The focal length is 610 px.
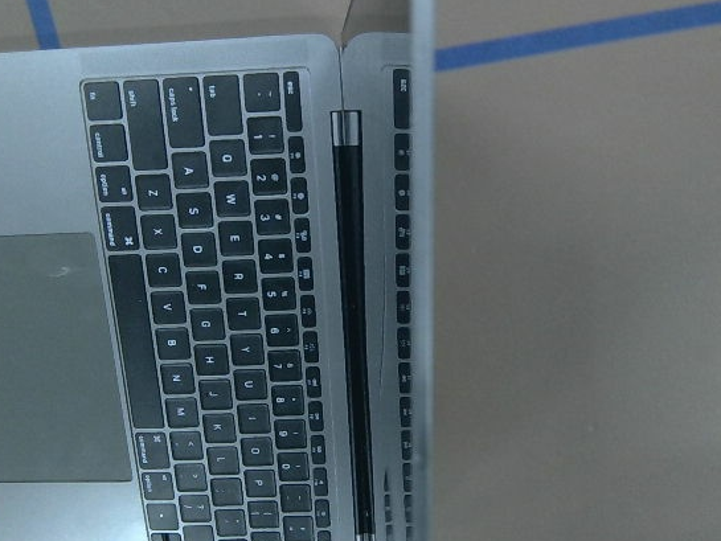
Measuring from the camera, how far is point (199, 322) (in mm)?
290

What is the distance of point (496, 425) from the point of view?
33.8cm

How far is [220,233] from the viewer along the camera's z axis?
282mm

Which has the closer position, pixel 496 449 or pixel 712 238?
pixel 712 238

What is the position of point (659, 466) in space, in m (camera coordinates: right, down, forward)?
(0.168, 0.110, 0.340)

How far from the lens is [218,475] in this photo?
307 millimetres

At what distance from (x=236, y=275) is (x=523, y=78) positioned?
0.536 feet

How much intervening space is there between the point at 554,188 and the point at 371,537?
0.648ft

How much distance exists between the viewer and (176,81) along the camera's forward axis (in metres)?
0.270

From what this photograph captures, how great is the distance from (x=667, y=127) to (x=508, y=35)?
8.8 centimetres

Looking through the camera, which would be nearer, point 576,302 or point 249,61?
point 249,61

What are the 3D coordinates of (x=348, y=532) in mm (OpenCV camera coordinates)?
(-6, 136, 314)

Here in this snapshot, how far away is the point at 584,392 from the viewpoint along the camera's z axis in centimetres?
33.1

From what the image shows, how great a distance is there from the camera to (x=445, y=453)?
0.345m

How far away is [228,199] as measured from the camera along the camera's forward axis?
27.9 cm

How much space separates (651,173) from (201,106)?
0.705 feet

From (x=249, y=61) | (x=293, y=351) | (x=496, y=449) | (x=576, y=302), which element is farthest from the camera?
(x=496, y=449)

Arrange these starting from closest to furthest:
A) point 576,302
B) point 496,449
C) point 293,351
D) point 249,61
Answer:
point 249,61 < point 293,351 < point 576,302 < point 496,449

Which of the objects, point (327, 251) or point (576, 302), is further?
point (576, 302)

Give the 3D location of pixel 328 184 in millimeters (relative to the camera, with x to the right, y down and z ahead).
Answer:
(-14, -39, 278)

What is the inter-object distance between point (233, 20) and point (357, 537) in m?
0.255

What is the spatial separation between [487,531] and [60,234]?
0.923ft

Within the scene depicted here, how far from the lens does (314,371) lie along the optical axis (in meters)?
0.297
